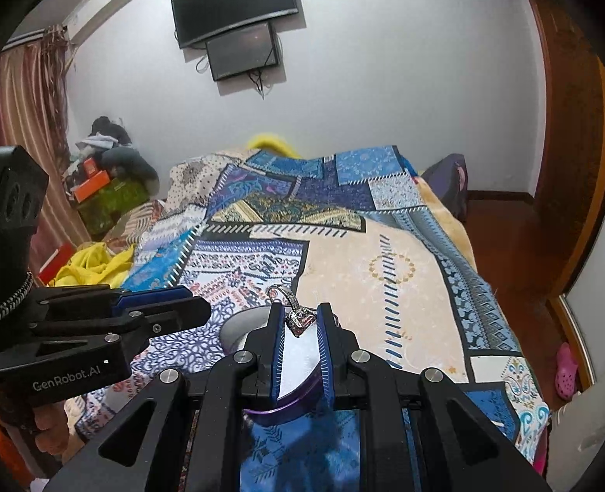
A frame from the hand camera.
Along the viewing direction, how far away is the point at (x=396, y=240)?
approximately 30.8 cm

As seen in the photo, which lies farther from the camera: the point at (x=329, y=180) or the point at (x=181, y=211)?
the point at (x=329, y=180)

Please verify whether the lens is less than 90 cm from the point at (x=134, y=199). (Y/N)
N

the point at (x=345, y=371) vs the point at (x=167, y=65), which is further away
the point at (x=167, y=65)

